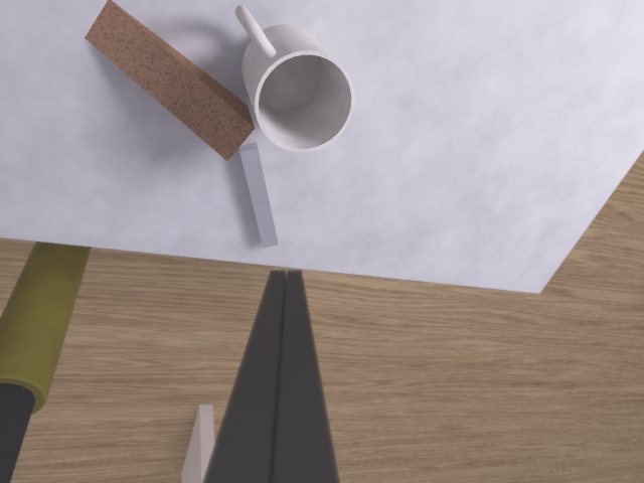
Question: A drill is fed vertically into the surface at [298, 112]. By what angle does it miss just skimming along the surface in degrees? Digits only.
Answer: 1

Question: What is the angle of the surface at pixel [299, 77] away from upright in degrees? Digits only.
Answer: 90

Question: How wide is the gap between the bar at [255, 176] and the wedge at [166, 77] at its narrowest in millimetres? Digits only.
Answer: 19

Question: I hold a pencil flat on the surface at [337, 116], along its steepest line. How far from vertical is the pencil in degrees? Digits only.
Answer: 0

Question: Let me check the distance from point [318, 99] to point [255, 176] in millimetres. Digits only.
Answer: 106

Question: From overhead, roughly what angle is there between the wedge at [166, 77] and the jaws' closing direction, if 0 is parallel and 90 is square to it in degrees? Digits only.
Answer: 44

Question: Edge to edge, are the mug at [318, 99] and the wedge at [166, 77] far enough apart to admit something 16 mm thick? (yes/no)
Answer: no

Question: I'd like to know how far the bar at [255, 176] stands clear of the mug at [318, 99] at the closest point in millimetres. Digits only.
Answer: 39

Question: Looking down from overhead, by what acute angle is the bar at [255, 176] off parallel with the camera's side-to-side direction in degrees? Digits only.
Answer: 84

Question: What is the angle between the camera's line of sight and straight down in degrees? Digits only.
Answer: 38

